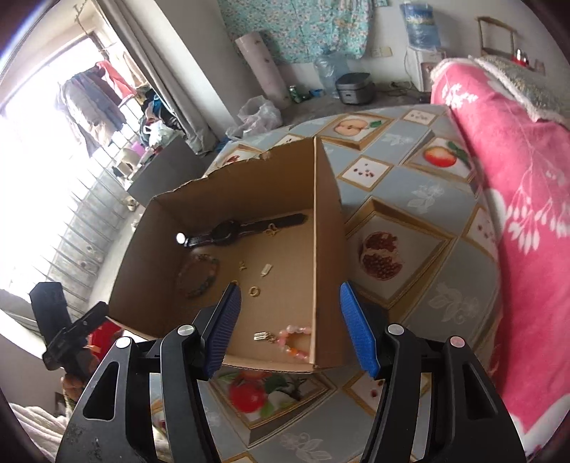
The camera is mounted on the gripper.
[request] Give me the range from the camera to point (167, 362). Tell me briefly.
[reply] Estimated at 53 mm.
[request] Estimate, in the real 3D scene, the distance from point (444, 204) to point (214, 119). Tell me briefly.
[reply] About 1863 mm, straight-line.
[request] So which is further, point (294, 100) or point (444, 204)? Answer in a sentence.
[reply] I'd go with point (294, 100).
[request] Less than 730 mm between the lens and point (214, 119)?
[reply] No.
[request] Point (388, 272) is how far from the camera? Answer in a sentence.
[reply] It's 221 mm away.
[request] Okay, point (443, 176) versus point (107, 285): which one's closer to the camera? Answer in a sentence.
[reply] That's point (443, 176).
